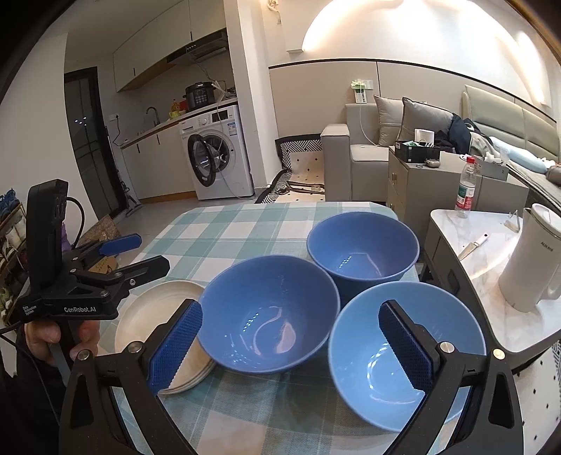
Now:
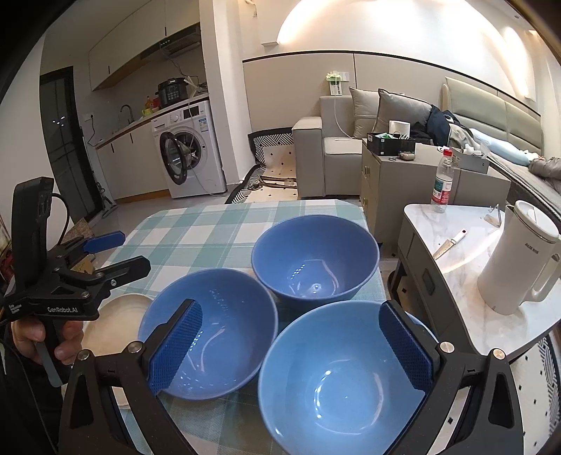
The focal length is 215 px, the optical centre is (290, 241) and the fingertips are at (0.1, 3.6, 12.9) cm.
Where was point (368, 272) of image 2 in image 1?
[408, 263]
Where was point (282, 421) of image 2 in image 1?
[346, 390]
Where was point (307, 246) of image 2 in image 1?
[351, 241]
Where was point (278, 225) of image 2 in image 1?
[321, 222]
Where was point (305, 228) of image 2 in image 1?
[348, 224]
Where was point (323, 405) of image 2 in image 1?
[374, 378]
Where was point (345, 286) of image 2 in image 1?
[387, 275]
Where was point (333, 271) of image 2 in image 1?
[376, 263]
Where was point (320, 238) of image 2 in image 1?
[362, 233]
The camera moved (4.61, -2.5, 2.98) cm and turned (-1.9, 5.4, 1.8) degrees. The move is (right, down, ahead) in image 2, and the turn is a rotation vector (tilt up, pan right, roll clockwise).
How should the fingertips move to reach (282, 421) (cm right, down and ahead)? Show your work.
In image 1: (346, 390)
Lens distortion: too large to triangulate
Depth ≈ 13.5 cm
Right of the camera ≈ -0.7 cm
Down from the camera ≈ 15.3 cm
From the fingertips = (right, down, depth) - fingertips = (-0.7, 15.3, 13.5) - (0.1, 3.6, 12.9) = (-0.8, 11.7, 0.6) cm
Would the fingertips close on that exact spot? no
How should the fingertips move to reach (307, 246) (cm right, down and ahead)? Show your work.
In image 1: (351, 241)
Lens distortion: too large to triangulate
Depth ≈ 34.8 cm
Right of the camera = (x - centre x) · depth / focal length = (307 - 290) · 34.8 / 215 = 2.8 cm
Down from the camera = (y - centre y) · depth / focal length = (246 - 241) · 34.8 / 215 = 0.8 cm
From the fingertips = (right, down, depth) - fingertips = (2.8, 0.8, 34.8) - (0.1, 3.6, 12.9) = (2.7, -2.8, 21.9) cm
Would the fingertips close on that exact spot? no
